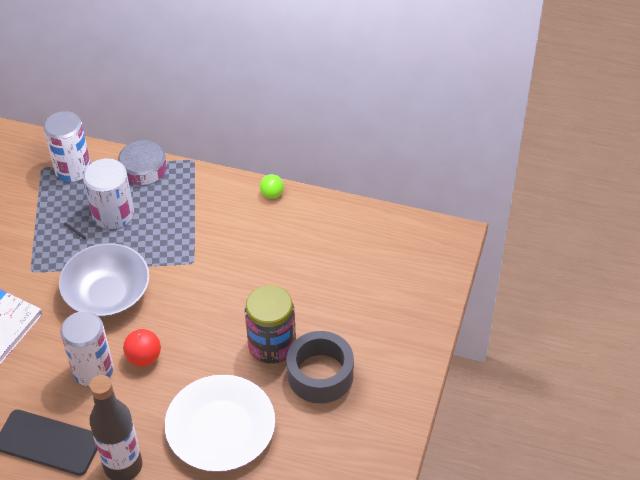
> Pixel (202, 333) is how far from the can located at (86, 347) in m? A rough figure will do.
About 0.2 m.
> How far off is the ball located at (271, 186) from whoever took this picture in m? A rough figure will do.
About 2.3 m.
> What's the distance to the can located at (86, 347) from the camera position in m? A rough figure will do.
About 2.0 m.
